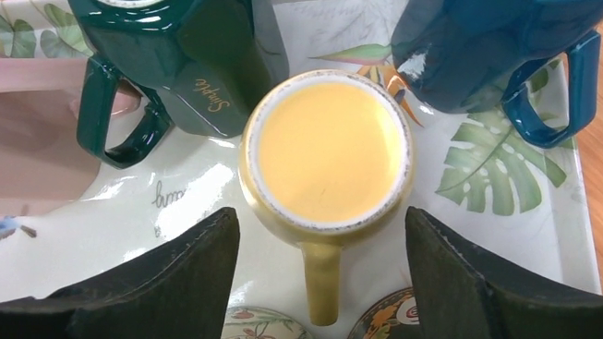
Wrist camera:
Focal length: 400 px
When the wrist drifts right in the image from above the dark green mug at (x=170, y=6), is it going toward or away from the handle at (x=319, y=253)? Toward.
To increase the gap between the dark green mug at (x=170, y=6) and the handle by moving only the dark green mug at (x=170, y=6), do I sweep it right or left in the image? Left.
